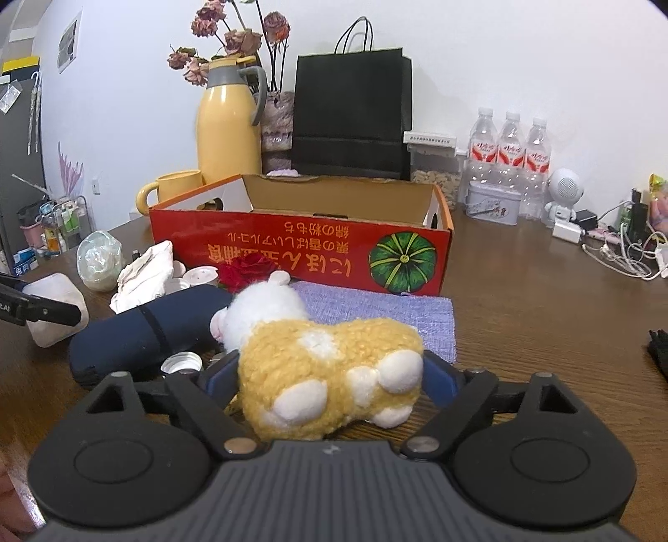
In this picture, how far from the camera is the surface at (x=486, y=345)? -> 22.0 centimeters
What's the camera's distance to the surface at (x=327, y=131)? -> 61.1 centimeters
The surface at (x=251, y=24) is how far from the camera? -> 63.5 centimeters
